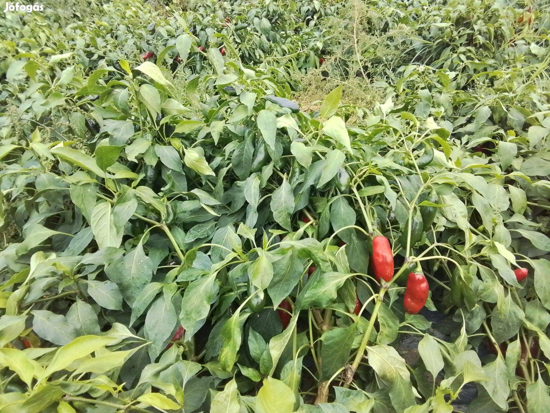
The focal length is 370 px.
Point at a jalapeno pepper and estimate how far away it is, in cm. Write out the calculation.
Location: (429, 210)
Edge pixels: (424, 231), (434, 189)
Size in the image = sqrt((434 - 424)^2 + (231 - 189)^2) = 43 px
Physical size ≈ 8.8 cm
Depth = focal length * physical size / size in the image = 370 * 8.8 / 43 = 75.7 cm
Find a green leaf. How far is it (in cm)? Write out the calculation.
Location: (75, 352)
Edge pixels: (44, 371), (110, 337)
Size in the image = sqrt((110 - 44)^2 + (371 - 337)^2) = 74 px
Physical size ≈ 10.7 cm
Depth = focal length * physical size / size in the image = 370 * 10.7 / 74 = 53.5 cm
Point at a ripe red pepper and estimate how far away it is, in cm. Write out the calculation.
Location: (382, 259)
Edge pixels: (379, 235), (385, 281)
Size in the image = sqrt((385 - 379)^2 + (281 - 235)^2) = 46 px
Physical size ≈ 8.9 cm
Depth = focal length * physical size / size in the image = 370 * 8.9 / 46 = 71.6 cm
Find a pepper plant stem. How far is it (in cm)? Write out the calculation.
Location: (366, 336)
Edge pixels: (347, 387), (383, 288)
Size in the image = sqrt((383 - 347)^2 + (387 - 288)^2) = 105 px
Physical size ≈ 19.4 cm
Depth = focal length * physical size / size in the image = 370 * 19.4 / 105 = 68.4 cm
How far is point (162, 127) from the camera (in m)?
0.942
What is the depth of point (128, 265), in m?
0.753
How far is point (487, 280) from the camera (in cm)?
79.3
